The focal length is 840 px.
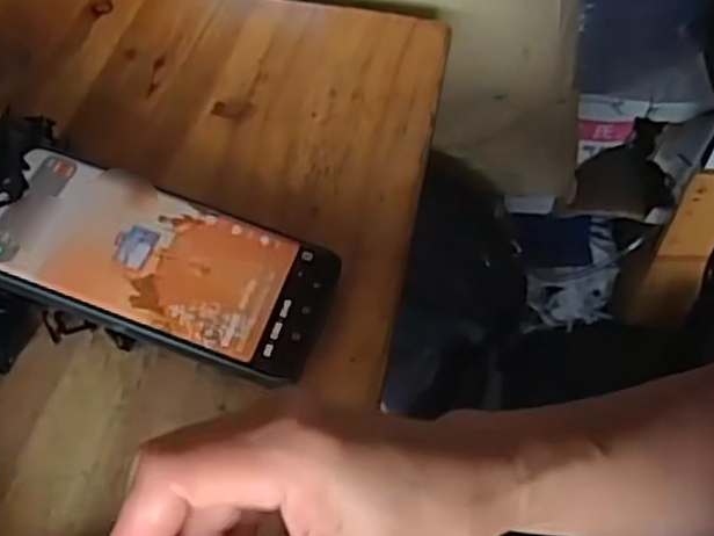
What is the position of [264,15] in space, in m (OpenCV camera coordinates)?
(-0.062, -0.168, 0.557)

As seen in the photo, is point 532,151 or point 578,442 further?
point 532,151

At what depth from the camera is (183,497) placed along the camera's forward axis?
0.752 ft

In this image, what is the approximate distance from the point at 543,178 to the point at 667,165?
1.128 feet

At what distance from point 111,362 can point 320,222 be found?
0.418ft

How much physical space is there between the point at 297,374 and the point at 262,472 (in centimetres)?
13.1

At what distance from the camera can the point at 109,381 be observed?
0.37 metres

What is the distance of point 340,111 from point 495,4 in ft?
0.63

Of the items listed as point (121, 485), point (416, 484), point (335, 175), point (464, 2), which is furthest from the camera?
point (464, 2)

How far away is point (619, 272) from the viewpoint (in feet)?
4.16

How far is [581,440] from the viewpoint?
30.6 cm

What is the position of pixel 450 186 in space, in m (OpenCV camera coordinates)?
(0.079, -0.069, 0.711)

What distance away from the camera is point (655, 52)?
0.91 meters

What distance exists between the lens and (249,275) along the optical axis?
38.7cm

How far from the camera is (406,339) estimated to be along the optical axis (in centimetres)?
64.2

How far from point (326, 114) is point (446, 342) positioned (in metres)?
0.23

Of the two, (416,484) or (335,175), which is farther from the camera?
(335,175)

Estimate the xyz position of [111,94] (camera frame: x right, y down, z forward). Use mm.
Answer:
(-146, -103, 494)

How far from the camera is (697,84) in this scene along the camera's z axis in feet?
3.07

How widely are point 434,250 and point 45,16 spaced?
1.087 feet

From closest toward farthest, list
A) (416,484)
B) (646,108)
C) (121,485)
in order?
(416,484) → (121,485) → (646,108)

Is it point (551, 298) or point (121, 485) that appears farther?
point (551, 298)

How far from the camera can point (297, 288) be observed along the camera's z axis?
1.281 feet
